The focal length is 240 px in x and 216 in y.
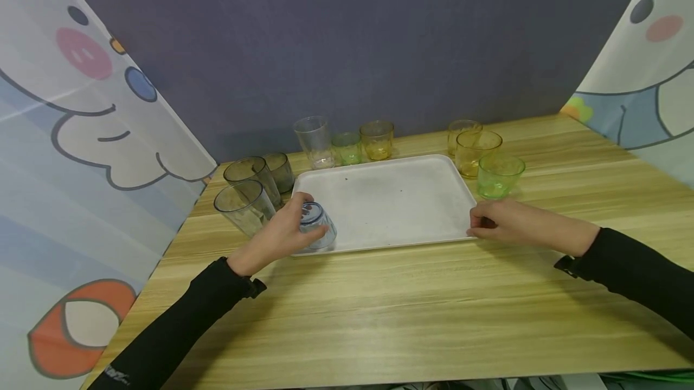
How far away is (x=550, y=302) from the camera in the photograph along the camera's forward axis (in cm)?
33.0

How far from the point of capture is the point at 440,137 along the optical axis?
670 mm

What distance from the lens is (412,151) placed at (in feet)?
2.116

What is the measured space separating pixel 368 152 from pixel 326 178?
0.134 meters

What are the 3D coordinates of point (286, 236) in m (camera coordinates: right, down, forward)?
(-0.094, 0.069, 0.365)

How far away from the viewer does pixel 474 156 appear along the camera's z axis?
0.518m

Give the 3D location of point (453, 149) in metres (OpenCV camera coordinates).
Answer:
(0.249, -0.122, 0.586)

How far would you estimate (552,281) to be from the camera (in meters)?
0.351

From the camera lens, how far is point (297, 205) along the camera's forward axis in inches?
15.55

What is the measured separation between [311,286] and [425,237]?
0.219 meters

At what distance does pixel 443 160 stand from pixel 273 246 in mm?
438

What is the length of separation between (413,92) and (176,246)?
0.663 meters

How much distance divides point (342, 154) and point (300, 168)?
0.131m

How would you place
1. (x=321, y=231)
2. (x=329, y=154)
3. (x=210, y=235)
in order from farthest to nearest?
(x=329, y=154)
(x=210, y=235)
(x=321, y=231)

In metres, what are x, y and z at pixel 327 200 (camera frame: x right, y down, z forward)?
(-0.050, 0.014, 0.552)

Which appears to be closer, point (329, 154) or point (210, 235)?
point (210, 235)

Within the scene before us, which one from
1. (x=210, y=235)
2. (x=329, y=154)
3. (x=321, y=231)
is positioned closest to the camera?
(x=321, y=231)

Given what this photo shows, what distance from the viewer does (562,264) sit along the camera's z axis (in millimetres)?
336

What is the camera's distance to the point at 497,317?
0.326 metres

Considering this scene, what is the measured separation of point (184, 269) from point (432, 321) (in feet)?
1.508

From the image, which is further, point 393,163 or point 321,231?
point 393,163

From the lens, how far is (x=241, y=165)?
0.515 m

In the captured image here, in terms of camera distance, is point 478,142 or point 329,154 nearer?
point 478,142
